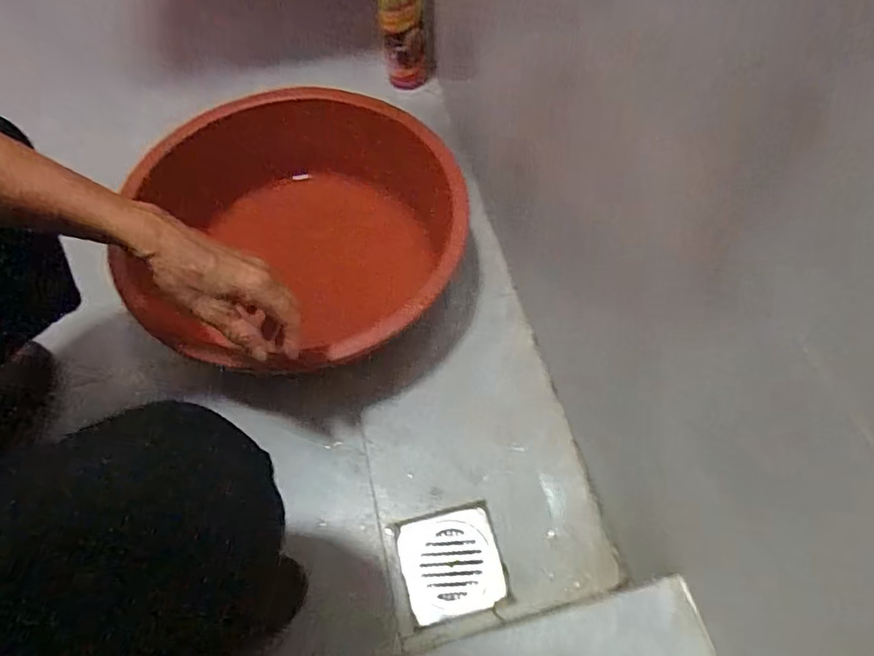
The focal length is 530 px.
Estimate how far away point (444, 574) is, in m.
0.551
